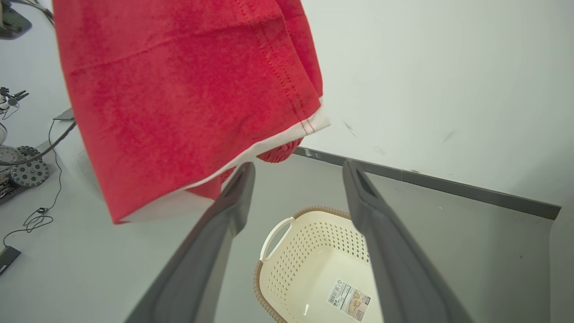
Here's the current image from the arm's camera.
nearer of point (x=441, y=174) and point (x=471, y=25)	point (x=471, y=25)
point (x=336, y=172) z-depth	78 cm
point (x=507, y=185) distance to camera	47 cm
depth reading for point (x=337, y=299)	48 cm
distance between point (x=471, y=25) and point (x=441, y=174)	35 cm
